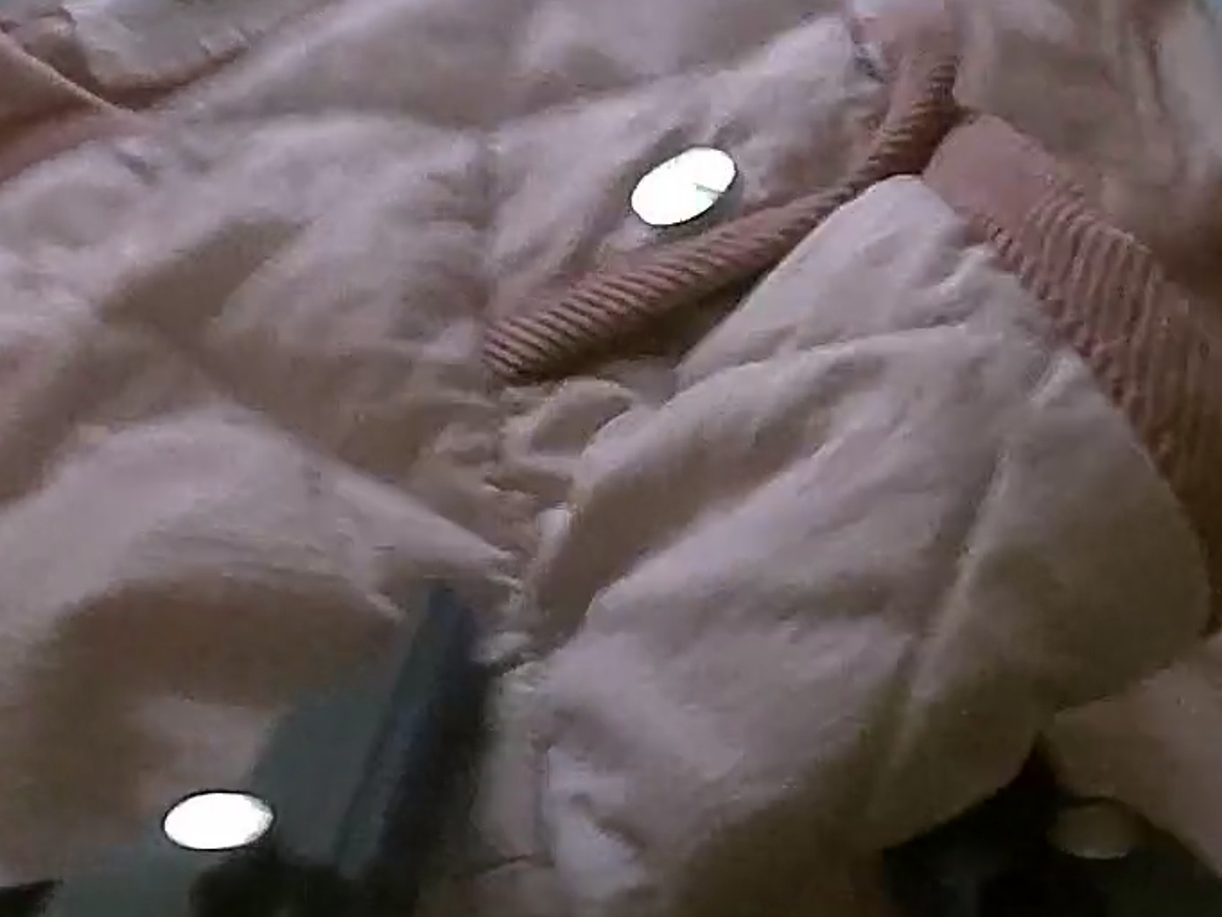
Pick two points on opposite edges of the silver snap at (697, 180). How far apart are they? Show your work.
Real size ≈ 2.1 cm
Edges: (635, 216), (732, 161)
Size in the image = √((732 − 635)² + (216 − 161)²) = 112 px
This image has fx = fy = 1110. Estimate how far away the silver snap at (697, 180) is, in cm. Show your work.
Depth = focal length × real size / size in the image = 1110 × 2.1 / 112 = 20.8 cm
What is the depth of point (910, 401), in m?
0.094
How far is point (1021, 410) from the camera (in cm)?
8.7
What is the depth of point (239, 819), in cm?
7.5
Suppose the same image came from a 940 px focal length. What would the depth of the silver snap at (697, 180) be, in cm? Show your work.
Depth = focal length × real size / size in the image = 940 × 2.1 / 112 = 17.6 cm
